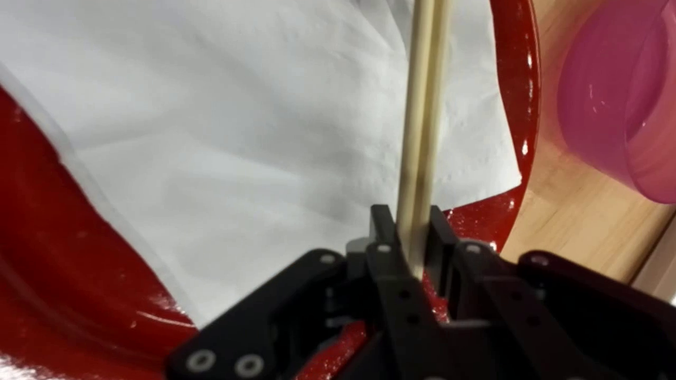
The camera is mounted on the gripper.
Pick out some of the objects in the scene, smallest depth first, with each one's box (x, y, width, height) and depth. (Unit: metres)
1. red plate: [0, 0, 540, 380]; 0.148 m
2. white paper napkin: [0, 0, 520, 326]; 0.150 m
3. pink plastic cup: [558, 0, 118, 203]; 0.167 m

